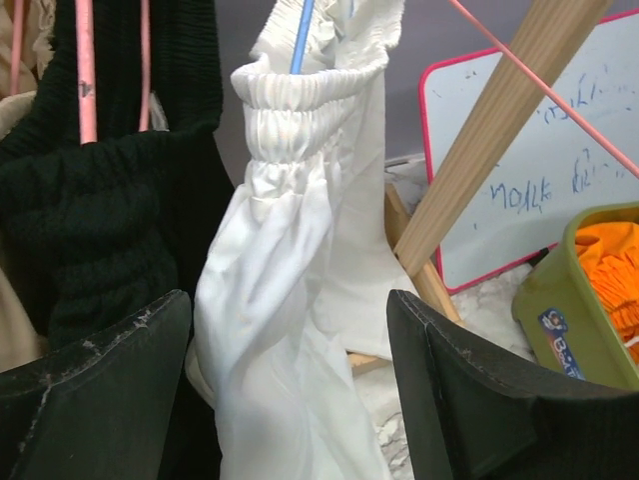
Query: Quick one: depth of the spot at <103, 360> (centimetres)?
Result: Roughly 8.5 centimetres.
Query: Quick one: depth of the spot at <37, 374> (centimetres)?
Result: Roughly 7.5 centimetres.
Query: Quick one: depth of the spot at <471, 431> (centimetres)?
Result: Roughly 7.6 centimetres.
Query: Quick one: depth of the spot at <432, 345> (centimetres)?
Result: Roughly 9.9 centimetres.
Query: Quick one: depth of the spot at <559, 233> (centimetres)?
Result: Roughly 65.0 centimetres.
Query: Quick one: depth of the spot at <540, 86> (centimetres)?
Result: Roughly 32.2 centimetres.
